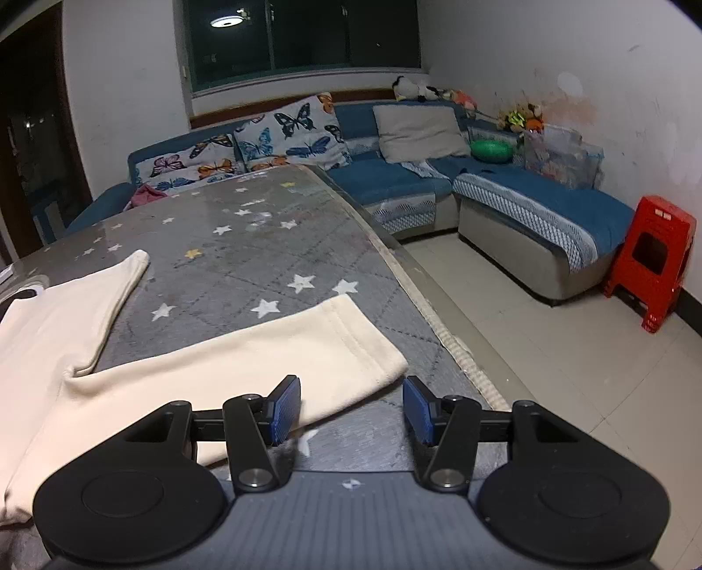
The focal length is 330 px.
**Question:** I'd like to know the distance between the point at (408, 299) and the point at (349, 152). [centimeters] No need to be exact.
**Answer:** around 188 cm

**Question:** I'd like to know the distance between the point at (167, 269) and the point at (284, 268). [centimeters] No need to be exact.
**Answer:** around 14 cm

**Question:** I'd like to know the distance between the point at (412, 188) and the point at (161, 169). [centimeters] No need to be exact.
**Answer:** around 136 cm

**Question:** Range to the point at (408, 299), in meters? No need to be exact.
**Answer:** around 0.24 m

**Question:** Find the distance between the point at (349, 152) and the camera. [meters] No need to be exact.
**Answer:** around 1.87 m

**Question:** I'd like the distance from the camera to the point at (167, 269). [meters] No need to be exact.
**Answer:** around 0.31 m

